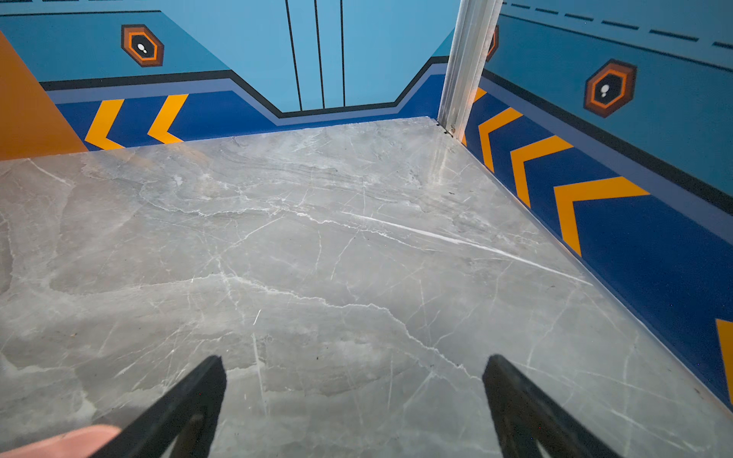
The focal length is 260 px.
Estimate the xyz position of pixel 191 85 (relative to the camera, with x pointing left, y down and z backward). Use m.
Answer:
(0.240, -0.185, -0.367)

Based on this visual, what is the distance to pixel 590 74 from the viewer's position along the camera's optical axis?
26.0cm

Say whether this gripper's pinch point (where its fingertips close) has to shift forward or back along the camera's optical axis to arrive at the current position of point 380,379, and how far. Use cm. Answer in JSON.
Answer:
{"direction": "forward", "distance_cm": 7.4}

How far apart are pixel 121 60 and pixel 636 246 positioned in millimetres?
620

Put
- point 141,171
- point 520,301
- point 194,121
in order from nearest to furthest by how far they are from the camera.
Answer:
point 520,301 → point 141,171 → point 194,121

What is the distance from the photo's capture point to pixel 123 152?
359mm

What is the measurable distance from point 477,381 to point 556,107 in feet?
0.98

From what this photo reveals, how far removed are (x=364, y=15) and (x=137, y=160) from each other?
36.6cm

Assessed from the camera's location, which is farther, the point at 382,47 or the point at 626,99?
the point at 382,47

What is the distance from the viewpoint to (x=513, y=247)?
0.808ft

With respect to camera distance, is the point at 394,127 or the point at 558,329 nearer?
the point at 558,329

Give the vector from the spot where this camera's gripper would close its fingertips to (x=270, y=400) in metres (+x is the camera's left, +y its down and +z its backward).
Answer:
(0.055, 0.052, -0.065)

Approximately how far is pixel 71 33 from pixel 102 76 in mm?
46

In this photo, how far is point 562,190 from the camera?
308 millimetres

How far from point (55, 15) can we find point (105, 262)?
290 mm

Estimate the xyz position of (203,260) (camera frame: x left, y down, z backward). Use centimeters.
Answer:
(14.1, 3.1, -23.4)

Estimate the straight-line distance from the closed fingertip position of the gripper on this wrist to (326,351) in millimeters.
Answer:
94

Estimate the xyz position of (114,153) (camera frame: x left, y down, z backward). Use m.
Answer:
(0.342, -0.092, -0.359)

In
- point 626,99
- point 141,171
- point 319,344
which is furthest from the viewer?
point 141,171

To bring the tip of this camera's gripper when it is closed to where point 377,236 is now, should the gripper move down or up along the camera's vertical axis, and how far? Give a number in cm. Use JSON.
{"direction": "up", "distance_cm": 3.9}

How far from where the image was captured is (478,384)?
0.17 metres

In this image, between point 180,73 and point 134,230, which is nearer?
point 134,230

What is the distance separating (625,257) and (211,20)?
0.54 m

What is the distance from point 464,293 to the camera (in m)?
0.21

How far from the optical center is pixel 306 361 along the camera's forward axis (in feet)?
0.58

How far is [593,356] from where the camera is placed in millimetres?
179

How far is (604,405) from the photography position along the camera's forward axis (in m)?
0.16
